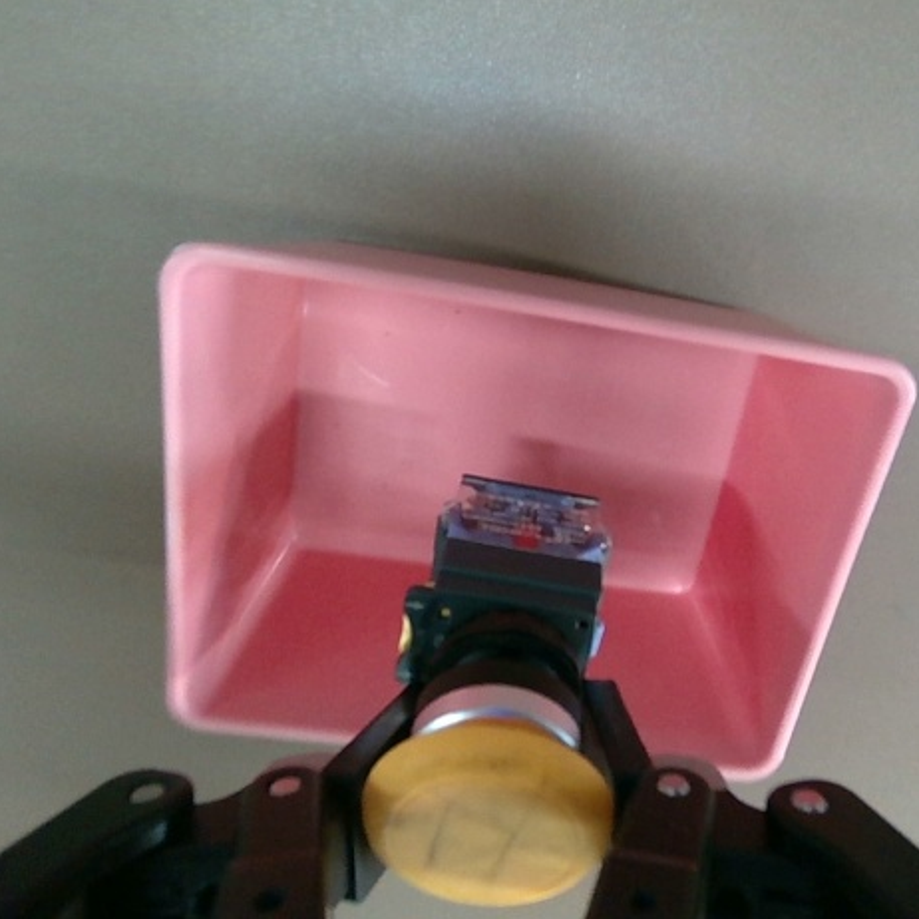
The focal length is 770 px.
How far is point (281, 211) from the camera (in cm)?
20.1
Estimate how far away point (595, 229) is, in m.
0.208
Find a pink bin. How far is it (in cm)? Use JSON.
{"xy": [343, 380], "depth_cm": 21.7}
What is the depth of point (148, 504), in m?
0.229
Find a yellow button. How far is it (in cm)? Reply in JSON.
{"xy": [484, 810], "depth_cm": 11.3}
